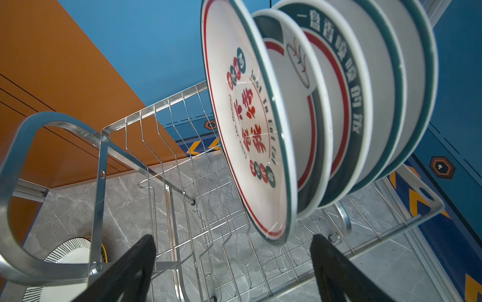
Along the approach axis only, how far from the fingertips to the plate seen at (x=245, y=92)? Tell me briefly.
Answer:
That'd be 3.6 inches.
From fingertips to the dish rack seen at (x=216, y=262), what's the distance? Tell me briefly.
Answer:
It measures 16.0 inches.
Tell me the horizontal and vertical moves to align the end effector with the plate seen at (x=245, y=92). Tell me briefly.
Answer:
Go 0.3 inches right and 2.4 inches up.
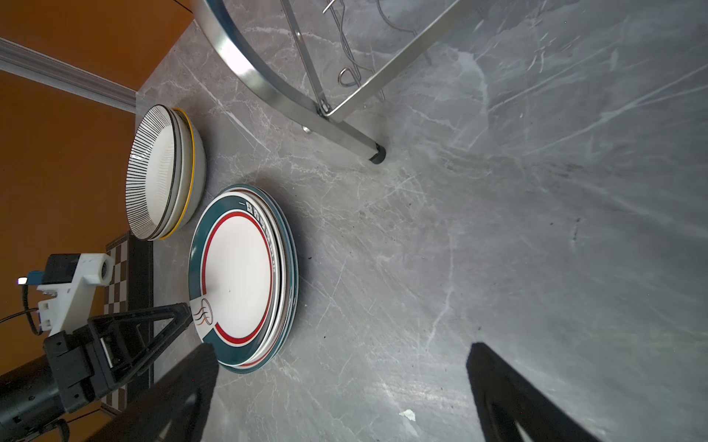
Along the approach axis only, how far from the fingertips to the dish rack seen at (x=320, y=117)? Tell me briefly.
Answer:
That'd be 4.1 inches.
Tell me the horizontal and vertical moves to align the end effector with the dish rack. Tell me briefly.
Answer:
Go 0.7 inches left and 2.8 inches up.
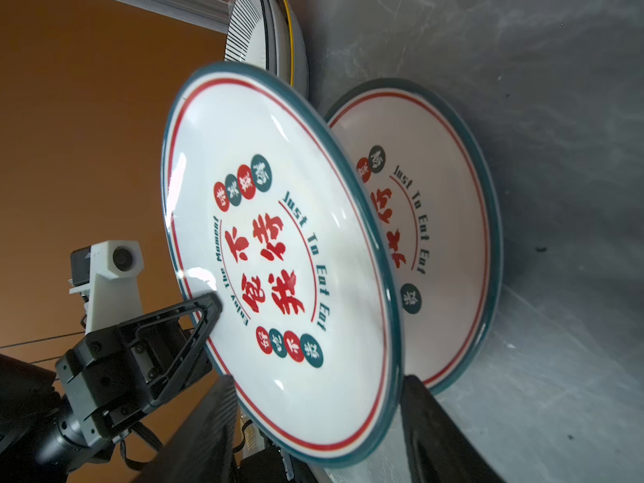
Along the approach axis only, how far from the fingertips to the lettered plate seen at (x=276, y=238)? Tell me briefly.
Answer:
That'd be 2.5 inches.
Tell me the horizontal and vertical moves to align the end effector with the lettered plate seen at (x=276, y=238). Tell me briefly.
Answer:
Go 1.0 inches left and 0.9 inches up.
